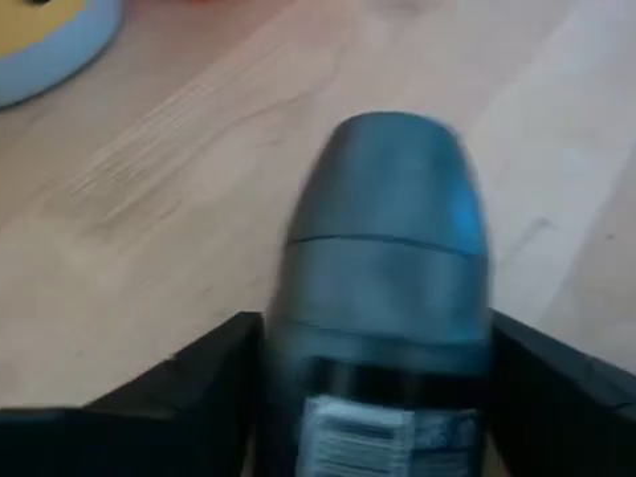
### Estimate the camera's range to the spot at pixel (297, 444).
0.075 m

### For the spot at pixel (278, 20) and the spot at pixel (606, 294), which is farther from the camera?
the spot at pixel (278, 20)

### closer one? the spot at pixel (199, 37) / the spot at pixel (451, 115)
the spot at pixel (451, 115)

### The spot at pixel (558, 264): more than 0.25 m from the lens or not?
no

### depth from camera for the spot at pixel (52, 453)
0.037 m

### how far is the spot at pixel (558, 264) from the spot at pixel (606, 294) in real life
0.013 m

